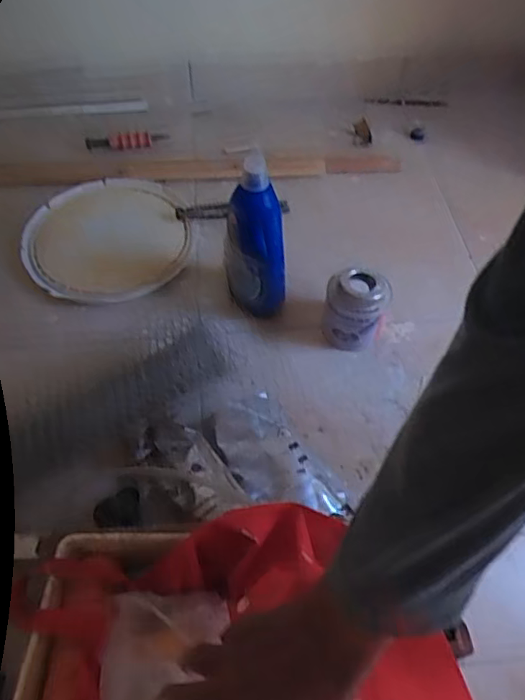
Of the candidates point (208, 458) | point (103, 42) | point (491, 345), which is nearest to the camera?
point (491, 345)

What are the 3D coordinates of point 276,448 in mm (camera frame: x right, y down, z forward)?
(19, 130, 737)

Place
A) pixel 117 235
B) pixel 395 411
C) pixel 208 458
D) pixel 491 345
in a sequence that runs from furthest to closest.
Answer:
pixel 117 235 → pixel 395 411 → pixel 208 458 → pixel 491 345

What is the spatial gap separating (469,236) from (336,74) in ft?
1.833

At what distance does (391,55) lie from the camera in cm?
129.6

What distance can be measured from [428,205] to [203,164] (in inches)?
18.22

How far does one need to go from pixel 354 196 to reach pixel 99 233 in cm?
50.6

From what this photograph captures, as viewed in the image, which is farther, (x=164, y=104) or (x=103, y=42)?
(x=164, y=104)

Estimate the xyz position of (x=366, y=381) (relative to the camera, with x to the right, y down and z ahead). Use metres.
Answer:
(0.158, 0.049, 0.845)

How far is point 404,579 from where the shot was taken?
28.7 cm

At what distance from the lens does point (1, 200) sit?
3.583 feet

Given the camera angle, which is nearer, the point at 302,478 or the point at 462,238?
the point at 302,478

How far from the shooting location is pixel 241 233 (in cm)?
81.7

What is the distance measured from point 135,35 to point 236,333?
68.9 centimetres

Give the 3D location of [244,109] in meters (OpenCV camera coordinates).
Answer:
(-0.044, -0.601, 1.391)

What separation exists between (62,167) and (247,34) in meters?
0.476

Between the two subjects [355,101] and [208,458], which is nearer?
[208,458]

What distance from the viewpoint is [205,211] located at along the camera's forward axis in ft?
3.430

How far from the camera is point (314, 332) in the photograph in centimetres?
92.3

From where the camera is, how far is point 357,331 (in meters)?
0.852

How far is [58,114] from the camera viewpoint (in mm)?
1340

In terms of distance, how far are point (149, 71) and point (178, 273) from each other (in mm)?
564

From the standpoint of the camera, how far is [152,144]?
3.992ft
